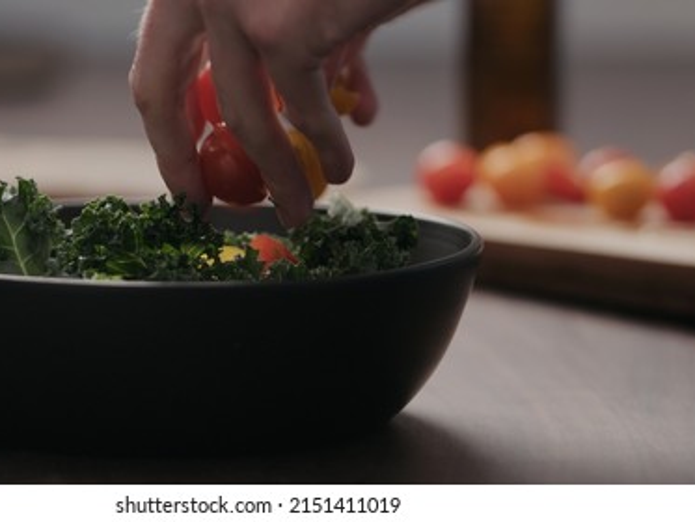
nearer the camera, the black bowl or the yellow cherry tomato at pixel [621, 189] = The black bowl
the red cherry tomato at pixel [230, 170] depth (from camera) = 80.4 centimeters
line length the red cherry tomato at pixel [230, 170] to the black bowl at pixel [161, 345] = 9.4 centimeters
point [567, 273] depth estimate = 105.8 centimeters
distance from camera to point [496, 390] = 87.8 centimeters
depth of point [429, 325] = 76.8 centimeters
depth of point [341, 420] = 76.8 centimeters
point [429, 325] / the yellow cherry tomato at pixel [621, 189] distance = 39.8 centimeters
